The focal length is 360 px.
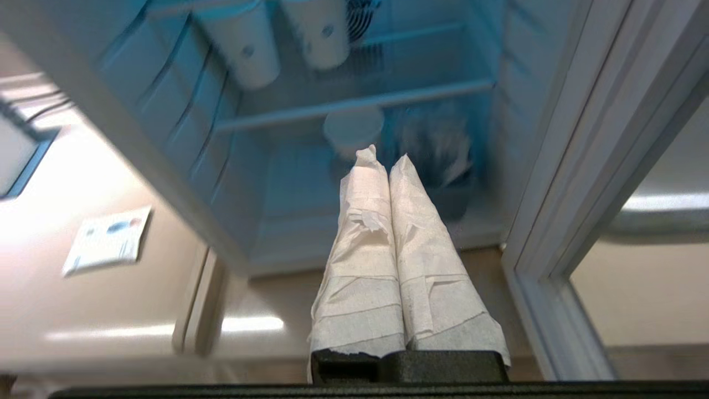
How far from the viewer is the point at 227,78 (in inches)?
16.67

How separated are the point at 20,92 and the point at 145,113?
36.16 inches

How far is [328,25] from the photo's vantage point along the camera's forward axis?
1.215ft

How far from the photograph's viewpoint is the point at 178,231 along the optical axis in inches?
22.28

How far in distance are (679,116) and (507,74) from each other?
0.149 m

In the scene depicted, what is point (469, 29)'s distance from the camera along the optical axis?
0.395 meters

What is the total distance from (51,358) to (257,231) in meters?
0.319

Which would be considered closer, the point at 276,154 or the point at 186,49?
the point at 186,49

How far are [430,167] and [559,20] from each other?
7.10 inches

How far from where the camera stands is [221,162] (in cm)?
39.6

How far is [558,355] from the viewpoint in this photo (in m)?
0.337

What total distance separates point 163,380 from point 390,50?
0.520m

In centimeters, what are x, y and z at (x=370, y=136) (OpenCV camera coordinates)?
(1.8, -7.6, 43.0)

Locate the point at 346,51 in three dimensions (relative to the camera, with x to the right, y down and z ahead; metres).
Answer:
(-0.010, -0.169, 0.412)

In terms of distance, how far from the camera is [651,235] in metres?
0.451

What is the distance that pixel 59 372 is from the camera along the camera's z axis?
0.489 metres

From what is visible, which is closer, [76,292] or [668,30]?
[668,30]

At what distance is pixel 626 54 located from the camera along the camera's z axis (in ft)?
0.610

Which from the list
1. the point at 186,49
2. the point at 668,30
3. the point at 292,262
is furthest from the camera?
the point at 292,262

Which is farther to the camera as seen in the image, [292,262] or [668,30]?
[292,262]

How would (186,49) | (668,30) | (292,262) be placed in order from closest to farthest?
(668,30) → (186,49) → (292,262)

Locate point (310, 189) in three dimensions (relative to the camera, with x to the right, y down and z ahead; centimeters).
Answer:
(-6.3, -1.5, 50.7)

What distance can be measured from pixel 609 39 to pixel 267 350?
44.0 cm
